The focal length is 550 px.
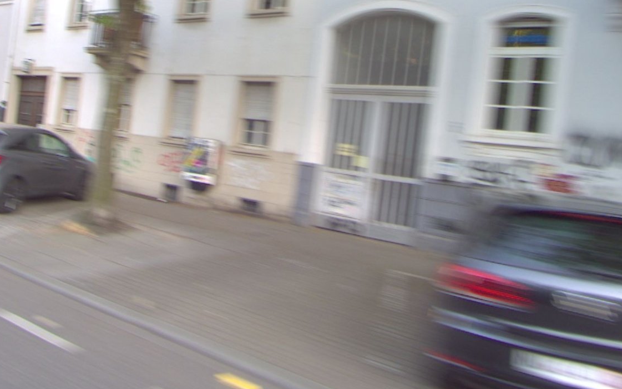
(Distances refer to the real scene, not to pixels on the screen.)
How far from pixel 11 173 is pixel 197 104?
5.41 m

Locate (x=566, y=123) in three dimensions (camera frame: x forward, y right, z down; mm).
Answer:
(9195, 4134, -1124)

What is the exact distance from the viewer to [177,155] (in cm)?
1383

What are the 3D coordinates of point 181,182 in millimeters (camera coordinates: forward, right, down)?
(13734, -3324, -300)

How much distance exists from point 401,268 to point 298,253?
1.59 m

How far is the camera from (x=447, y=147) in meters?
10.2

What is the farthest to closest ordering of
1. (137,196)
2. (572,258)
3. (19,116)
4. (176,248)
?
(19,116) > (137,196) > (176,248) > (572,258)

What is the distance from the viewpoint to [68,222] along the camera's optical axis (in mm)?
8556

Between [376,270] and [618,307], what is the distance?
4.87m

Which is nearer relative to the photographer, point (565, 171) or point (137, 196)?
point (565, 171)

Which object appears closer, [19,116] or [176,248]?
[176,248]

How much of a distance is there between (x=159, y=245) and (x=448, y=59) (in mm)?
6118

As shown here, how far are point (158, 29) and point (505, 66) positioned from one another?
893 cm

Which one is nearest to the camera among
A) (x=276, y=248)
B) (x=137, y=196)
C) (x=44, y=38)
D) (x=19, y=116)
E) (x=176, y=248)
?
(x=176, y=248)

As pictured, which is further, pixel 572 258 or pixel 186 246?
pixel 186 246

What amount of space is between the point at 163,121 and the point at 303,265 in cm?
778

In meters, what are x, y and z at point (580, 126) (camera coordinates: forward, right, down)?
(9.09, 4.29, -1.06)

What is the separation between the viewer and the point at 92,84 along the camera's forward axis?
1585 cm

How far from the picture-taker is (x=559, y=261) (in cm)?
349

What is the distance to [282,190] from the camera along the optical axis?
12.1m

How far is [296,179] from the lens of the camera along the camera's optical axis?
38.9 ft

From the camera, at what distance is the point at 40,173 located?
962 centimetres

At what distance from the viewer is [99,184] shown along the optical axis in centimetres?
819
